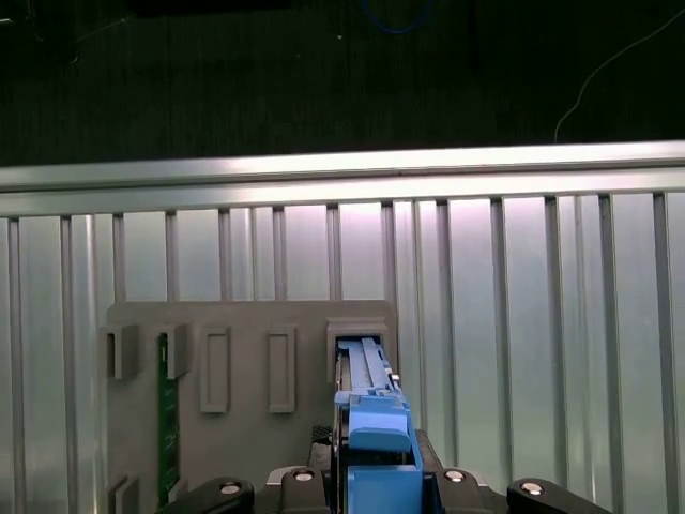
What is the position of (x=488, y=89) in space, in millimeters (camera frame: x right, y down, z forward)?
(392, -465, 1132)

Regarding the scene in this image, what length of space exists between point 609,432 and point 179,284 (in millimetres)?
332

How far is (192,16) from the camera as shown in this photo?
112.9 centimetres

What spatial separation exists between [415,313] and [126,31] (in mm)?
1230

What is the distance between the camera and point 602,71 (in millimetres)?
1136

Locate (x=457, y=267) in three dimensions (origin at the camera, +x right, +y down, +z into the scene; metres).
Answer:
(0.083, 0.004, 0.307)

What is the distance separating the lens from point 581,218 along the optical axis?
30.7 centimetres

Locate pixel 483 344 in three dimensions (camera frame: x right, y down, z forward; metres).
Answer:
(0.102, 0.060, 0.307)

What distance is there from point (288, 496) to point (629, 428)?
31.1 centimetres

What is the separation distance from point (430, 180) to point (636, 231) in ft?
0.510

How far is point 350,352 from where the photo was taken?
8.93 inches

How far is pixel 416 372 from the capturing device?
30.7 centimetres

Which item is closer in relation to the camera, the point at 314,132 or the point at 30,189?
the point at 30,189

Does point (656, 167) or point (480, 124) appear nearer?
point (656, 167)

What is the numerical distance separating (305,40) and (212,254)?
1.013 metres

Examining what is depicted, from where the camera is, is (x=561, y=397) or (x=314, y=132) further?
(x=314, y=132)

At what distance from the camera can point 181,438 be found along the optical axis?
0.298m

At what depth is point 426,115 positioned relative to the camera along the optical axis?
3.710ft

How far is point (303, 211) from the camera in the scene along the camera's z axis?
308 mm

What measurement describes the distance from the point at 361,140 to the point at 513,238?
881 millimetres

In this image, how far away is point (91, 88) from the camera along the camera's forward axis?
3.712 feet
